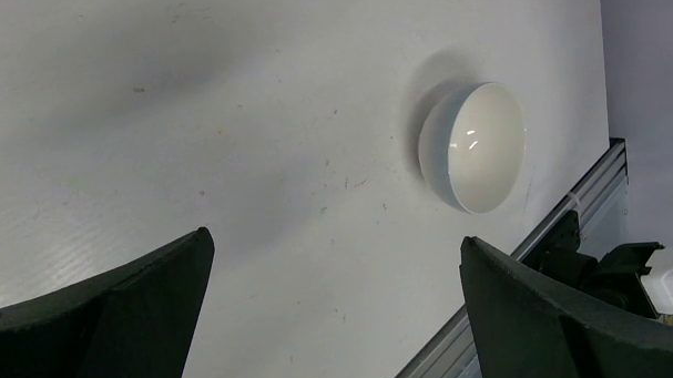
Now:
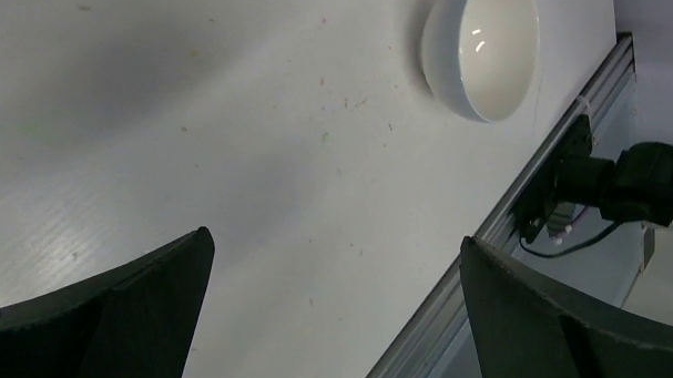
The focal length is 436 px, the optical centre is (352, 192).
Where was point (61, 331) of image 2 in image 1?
on the gripper
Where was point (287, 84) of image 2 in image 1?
[296, 162]
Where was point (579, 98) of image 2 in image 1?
[570, 194]
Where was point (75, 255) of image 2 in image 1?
hidden
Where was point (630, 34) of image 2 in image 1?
[623, 141]
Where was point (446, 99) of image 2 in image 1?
[436, 189]
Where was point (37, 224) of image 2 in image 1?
[65, 260]
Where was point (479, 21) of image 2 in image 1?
[474, 124]
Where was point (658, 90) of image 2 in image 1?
[647, 195]
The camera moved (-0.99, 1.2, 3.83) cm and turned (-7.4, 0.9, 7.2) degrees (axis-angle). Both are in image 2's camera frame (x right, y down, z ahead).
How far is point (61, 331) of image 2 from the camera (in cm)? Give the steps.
Same point in image 1: it moves with the camera, so can't triangulate
Depth by eye ≈ 7.4 cm
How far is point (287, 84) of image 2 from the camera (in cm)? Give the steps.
Same point in image 1: (296, 162)
Lens distortion: small
Corrected for the turn = (296, 162) rotated by (7.4, -0.9, -7.2) degrees = (281, 113)
Disparity in y = 113 − 84 = 29 px
Pixels from centre = 113 − 192 = -79 px
Depth = (focal length × move down − pixels from centre × move ahead) / disparity = (436 × 1.2 − (-79) × 3.83) / 29 = (523.2 − (-302.57)) / 29 = 825.77 / 29 = 28.5 cm
